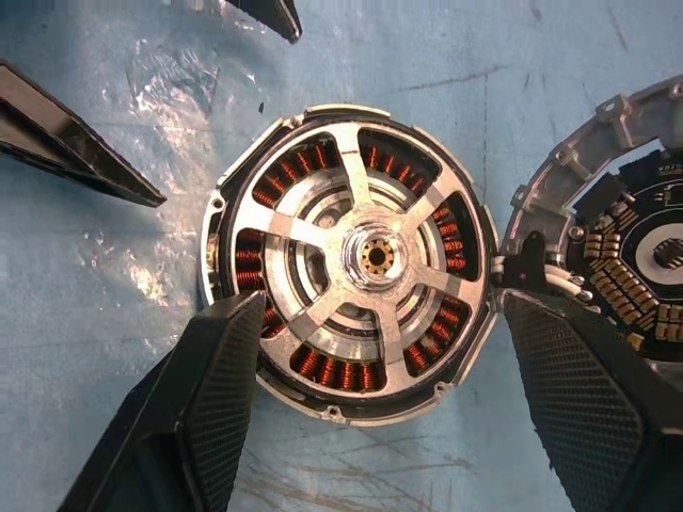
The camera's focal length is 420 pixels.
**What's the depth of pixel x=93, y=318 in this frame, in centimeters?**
12.7cm

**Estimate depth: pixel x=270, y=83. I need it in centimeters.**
16.1cm

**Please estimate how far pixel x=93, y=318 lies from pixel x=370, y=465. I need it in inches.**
4.2in

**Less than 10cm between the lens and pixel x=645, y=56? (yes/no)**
no

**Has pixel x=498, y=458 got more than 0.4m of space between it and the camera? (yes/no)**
no

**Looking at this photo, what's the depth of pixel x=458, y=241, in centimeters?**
14.1cm

